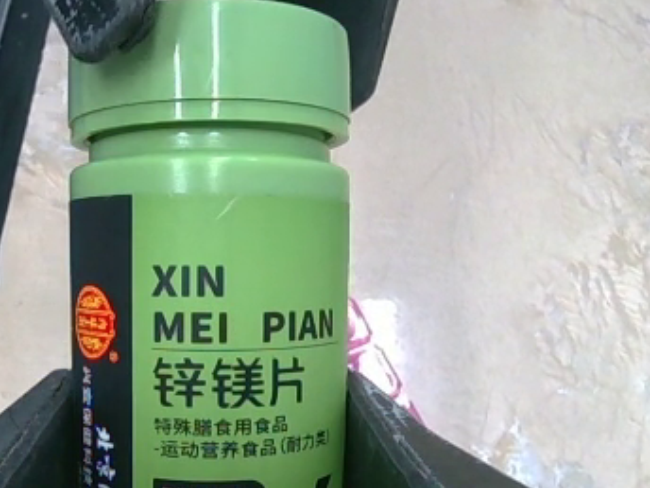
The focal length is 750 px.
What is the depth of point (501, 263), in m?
0.39
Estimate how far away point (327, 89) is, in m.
0.12
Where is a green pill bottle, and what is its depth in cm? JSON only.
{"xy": [210, 207], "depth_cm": 10.9}
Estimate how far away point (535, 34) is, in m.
0.46
